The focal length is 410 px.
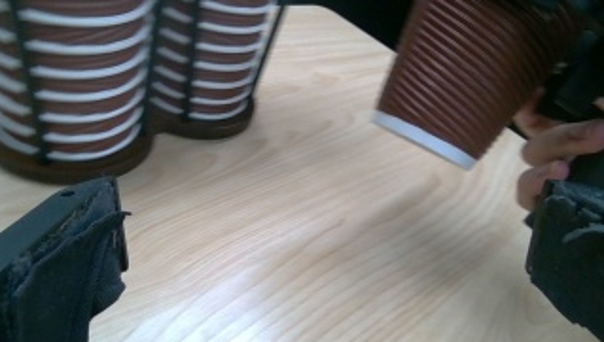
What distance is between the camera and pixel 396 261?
11.00 inches

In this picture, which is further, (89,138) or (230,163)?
(230,163)

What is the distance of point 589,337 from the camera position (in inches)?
11.16

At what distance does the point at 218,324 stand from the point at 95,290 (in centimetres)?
14.0

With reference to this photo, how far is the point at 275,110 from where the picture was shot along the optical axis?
380 millimetres

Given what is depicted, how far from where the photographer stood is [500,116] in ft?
0.665

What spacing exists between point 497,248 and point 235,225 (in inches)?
8.26

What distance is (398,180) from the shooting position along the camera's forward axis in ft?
1.171

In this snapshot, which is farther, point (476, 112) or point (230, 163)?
point (230, 163)

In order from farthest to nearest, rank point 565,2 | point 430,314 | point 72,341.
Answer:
point 430,314 > point 565,2 > point 72,341

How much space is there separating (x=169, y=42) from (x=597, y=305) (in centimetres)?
26.8

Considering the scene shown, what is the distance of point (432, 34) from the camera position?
0.645ft

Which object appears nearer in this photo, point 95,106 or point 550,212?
point 550,212

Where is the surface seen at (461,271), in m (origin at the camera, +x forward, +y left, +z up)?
(0.294, -0.113, -0.072)

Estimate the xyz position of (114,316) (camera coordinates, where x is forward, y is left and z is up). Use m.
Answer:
(0.190, 0.090, -0.070)

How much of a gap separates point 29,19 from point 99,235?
0.154 meters

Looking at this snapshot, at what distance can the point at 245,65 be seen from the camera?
0.302 meters

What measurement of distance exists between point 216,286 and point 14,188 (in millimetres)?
130

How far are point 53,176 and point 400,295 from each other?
22.1cm

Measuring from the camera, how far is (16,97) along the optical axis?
20.6 cm

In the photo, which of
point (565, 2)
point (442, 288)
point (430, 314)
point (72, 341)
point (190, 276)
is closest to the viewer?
point (72, 341)

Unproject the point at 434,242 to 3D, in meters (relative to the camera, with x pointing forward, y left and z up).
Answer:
(0.309, -0.098, -0.054)

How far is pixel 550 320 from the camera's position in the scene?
0.931 ft
